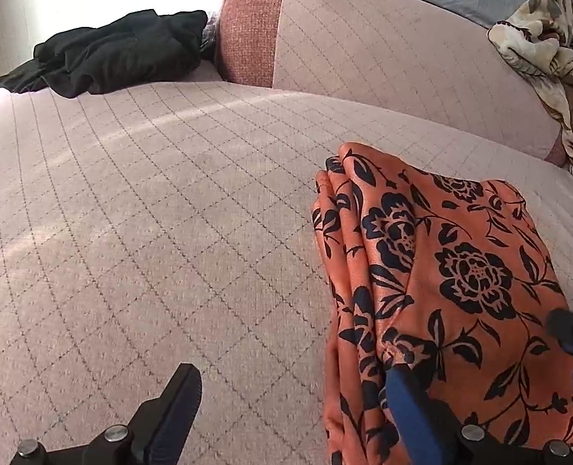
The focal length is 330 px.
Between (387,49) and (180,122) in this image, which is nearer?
(180,122)

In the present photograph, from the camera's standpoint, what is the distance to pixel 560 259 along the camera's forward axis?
1.034 feet

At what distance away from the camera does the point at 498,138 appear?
1.773 feet

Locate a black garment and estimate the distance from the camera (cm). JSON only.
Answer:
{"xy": [108, 54], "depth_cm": 37.0}

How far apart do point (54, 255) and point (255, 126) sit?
26.5 centimetres

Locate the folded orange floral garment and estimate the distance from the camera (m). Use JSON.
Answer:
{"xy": [446, 291], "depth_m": 0.185}

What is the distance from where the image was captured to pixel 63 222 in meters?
0.239

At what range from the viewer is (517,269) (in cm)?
21.7

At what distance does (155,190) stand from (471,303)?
27.3cm

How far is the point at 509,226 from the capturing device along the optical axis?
253mm

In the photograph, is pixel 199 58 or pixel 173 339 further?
pixel 199 58

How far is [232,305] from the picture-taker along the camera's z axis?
0.699 feet

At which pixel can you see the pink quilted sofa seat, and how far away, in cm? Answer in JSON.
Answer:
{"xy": [108, 238], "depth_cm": 23.5}

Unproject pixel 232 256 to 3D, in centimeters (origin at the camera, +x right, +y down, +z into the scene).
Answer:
(-4.1, 1.8, 24.2)

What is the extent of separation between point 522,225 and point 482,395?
0.206 m

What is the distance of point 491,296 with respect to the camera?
192 mm

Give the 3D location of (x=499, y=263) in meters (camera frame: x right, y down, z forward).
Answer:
(0.170, 0.018, 0.217)

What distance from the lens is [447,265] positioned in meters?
0.202

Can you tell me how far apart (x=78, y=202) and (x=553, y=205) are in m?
0.646

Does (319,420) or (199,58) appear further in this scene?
(199,58)
